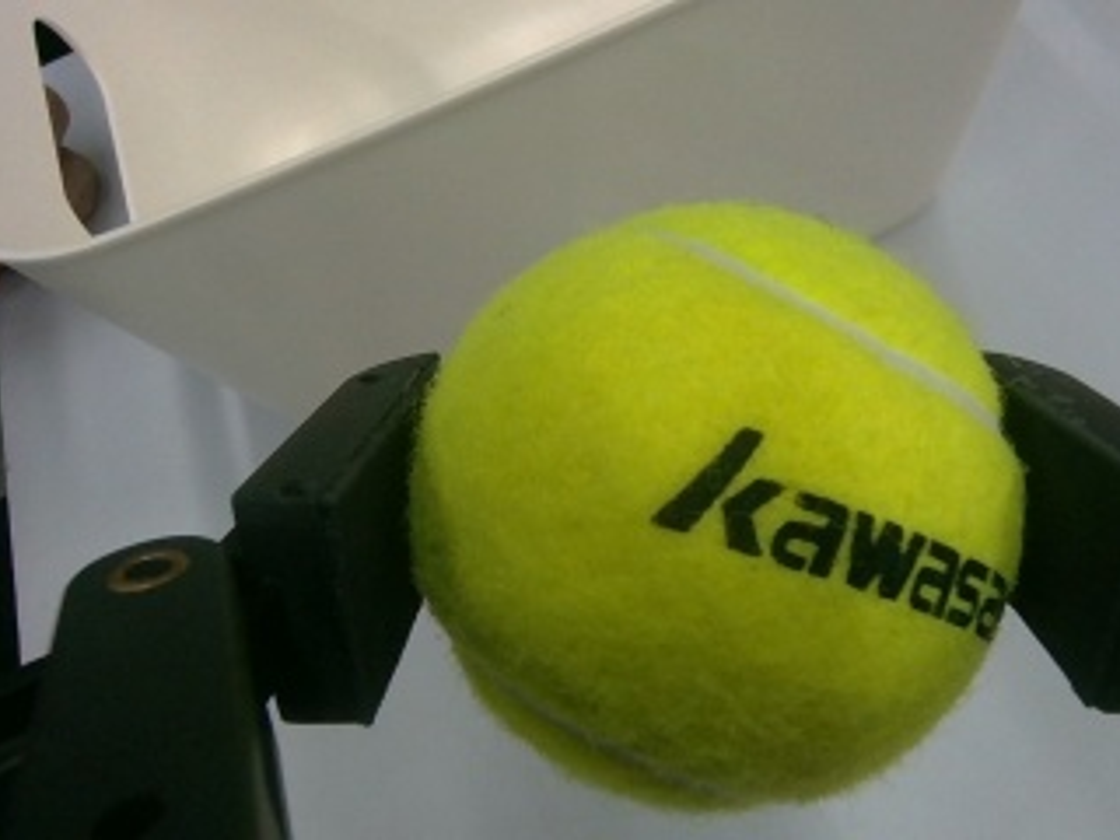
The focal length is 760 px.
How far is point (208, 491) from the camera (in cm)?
27.7
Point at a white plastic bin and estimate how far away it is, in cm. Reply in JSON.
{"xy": [372, 145], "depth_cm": 13.5}
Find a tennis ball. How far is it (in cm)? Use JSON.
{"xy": [715, 481], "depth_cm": 6.5}
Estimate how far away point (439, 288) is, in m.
0.186
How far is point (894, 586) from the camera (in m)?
0.068
